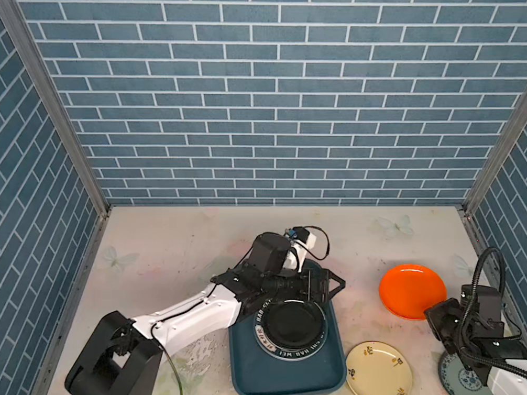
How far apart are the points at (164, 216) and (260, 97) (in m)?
0.499
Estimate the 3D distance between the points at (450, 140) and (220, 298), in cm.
85.6
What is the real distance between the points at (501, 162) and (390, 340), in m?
0.631
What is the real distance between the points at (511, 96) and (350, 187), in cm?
48.3
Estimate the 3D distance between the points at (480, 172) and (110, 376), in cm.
116.0
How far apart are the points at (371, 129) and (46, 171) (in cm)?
86.4
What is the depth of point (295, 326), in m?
0.922
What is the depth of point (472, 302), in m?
0.654
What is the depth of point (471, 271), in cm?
109.6
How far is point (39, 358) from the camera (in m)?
0.948
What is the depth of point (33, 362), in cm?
91.9
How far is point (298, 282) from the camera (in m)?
0.760
